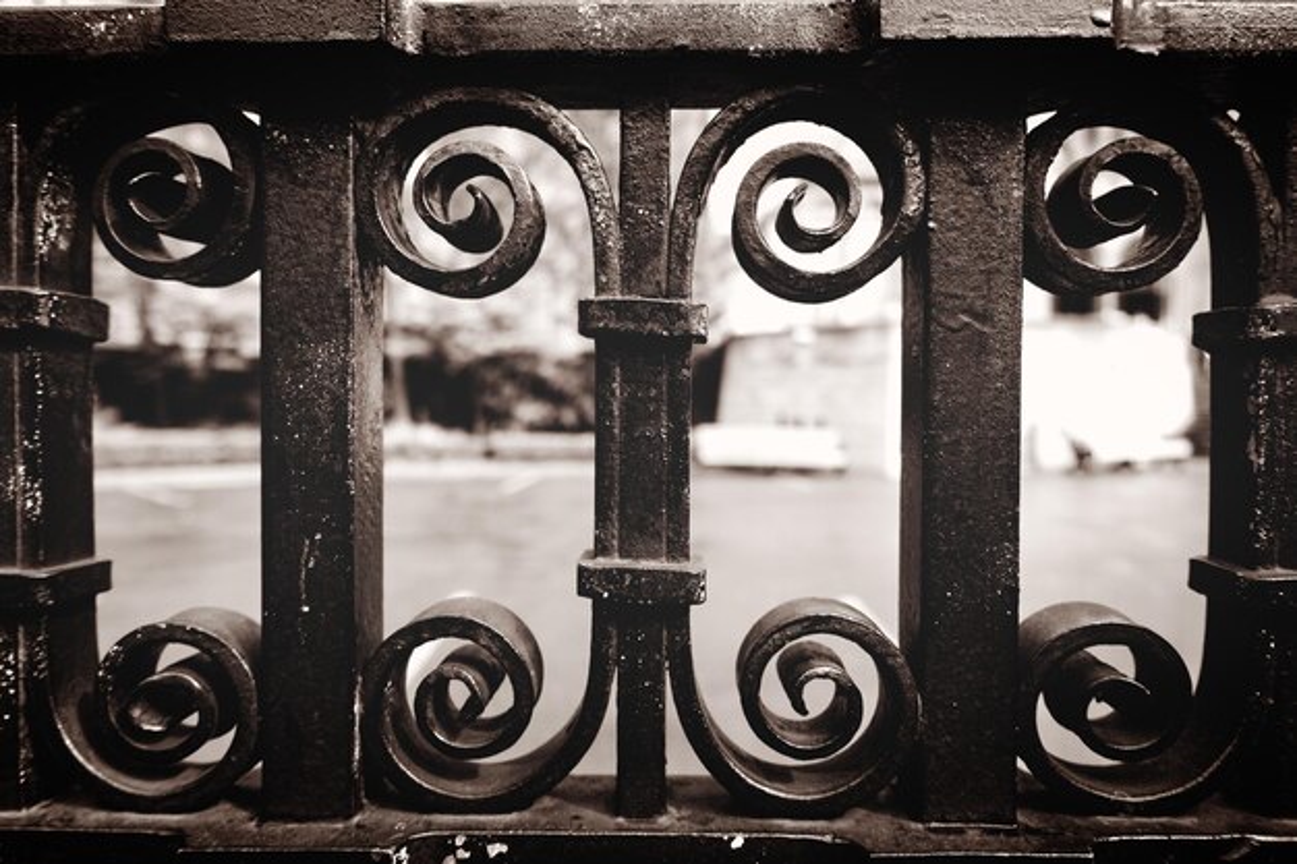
How distant is the riveted joint @ x=643, y=318 from the fence post @ x=964, y=450? Give it in millimetres. Spell it out.
Answer:
one hundred forty-five millimetres
How far off is the spiral scrollwork @ x=1148, y=202 from whoever took this picture? Give it in millimetres. Spell it out.
Answer:
four hundred sixty-six millimetres
Work out how far the fence post @ x=964, y=450 is from the camera's viewpoint. Give it in millimetres. Spell it out.
Answer:
four hundred sixty millimetres
